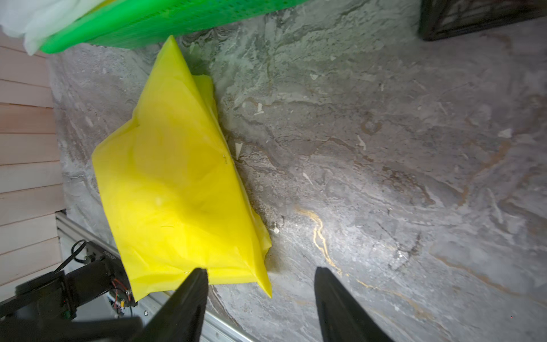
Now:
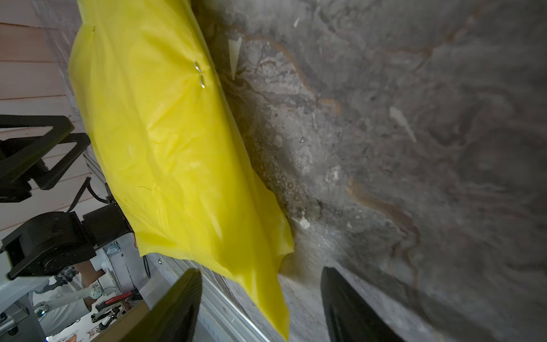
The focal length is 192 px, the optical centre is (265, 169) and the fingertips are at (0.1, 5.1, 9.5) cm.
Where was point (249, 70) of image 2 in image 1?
[246, 156]
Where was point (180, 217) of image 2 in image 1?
[201, 238]
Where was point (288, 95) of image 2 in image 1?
[265, 167]
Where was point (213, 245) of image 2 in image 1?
[230, 245]
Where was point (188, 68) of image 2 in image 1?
[219, 156]
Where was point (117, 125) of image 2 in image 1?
[147, 185]
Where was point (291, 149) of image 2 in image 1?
[267, 191]
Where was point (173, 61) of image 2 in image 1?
[211, 153]
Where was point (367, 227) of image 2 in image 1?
[303, 224]
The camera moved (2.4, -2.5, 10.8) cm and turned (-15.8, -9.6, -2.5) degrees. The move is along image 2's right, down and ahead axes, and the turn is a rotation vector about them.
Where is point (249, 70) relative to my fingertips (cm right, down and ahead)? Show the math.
In image 1: (246, 156)
Lens distortion: small
Without the rotation = (246, 156) rotated by (15.8, 9.6, 2.5) degrees = (280, 100)
Disparity in x = 280 - 249 = 31 px
Pixels from centre = 280 - 265 = 15 px
Depth = (focal length * move right - pixels from centre * move ahead) / disparity = (192 * 2.4 - 15 * 10.8) / 31 = (460.8 - 162) / 31 = 298.8 / 31 = 9.6 cm
Right of the camera ≈ -0.8 cm
Down from the camera ≈ -4.7 cm
From the fingertips = (right, down, depth) - fingertips = (-0.8, -4.7, 9.6) - (0.1, 5.1, 9.5) = (-0.9, -9.8, 0.1) cm
If I closed now, would that point be between the fingertips? no
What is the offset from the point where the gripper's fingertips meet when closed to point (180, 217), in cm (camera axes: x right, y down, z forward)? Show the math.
In image 1: (201, 238)
Lens distortion: small
Without the rotation = (201, 238) rotated by (15.8, 9.6, 2.5) degrees = (236, 179)
Disparity in x = 236 - 180 = 56 px
Pixels from centre = 236 - 265 = -29 px
Depth = (focal length * move right - pixels from centre * move ahead) / disparity = (192 * 2.4 - (-29) * 10.8) / 56 = (460.8 - (-313.2)) / 56 = 774 / 56 = 13.8 cm
Right of the camera ≈ -6.1 cm
Down from the camera ≈ 3.2 cm
From the fingertips = (right, down, depth) - fingertips = (-6.1, 3.2, 13.8) - (0.1, 5.1, 9.5) = (-6.2, -1.9, 4.3) cm
If I closed now, would that point be between the fingertips? no
